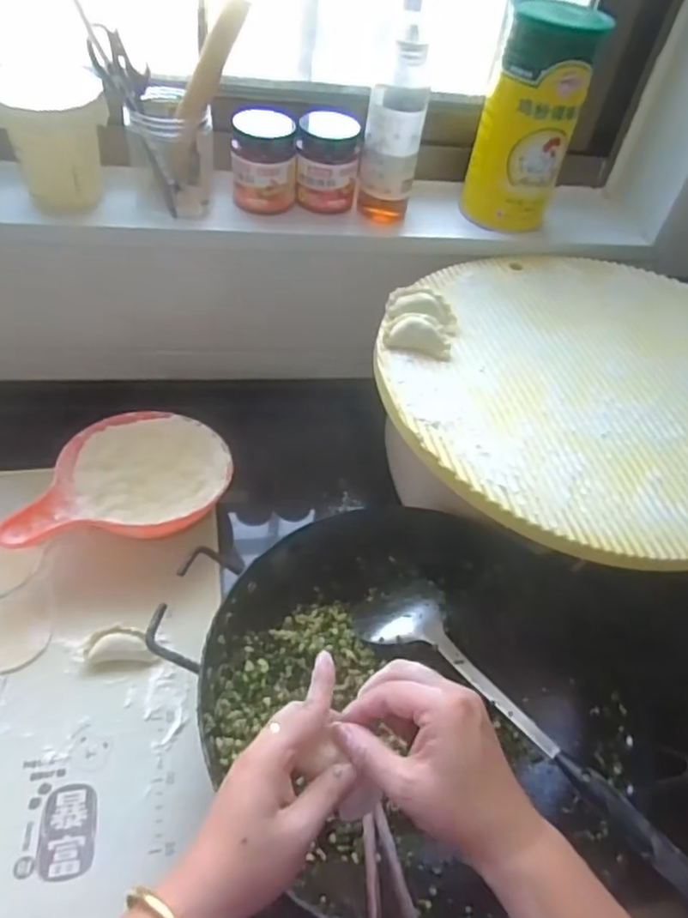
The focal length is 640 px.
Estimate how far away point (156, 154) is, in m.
0.62
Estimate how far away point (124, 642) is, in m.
0.56
